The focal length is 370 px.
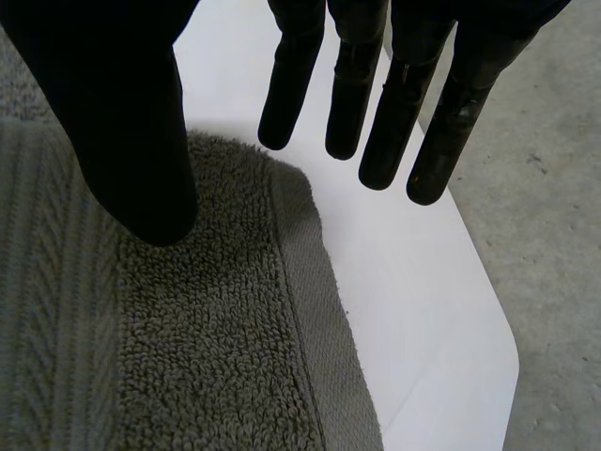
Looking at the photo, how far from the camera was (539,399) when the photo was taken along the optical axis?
1.648 ft

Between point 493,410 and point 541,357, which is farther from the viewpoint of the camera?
point 541,357

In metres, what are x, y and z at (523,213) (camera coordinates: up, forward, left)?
(0.011, 0.468, -0.288)

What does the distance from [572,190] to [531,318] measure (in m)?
0.17

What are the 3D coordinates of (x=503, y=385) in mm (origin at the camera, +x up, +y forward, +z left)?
(-186, 417, -235)

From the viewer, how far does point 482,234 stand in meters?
0.50

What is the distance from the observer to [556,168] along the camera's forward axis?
0.44m

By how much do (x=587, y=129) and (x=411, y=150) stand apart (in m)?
0.19

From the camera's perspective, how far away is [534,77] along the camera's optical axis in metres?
0.43

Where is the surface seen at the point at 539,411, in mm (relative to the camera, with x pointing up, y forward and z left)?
(-260, 505, -334)

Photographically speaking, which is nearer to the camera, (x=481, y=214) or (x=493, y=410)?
(x=493, y=410)

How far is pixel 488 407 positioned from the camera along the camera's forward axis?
375 mm

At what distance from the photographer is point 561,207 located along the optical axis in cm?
44.3

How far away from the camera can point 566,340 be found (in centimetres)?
46.9

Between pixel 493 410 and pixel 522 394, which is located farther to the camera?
pixel 522 394

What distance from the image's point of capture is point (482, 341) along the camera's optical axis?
41.5 cm

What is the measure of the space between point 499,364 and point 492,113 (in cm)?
30.6

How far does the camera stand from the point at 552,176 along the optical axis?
0.44 metres

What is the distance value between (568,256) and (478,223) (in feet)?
0.36

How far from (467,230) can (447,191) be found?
5.9cm

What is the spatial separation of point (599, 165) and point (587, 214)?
2.25 inches
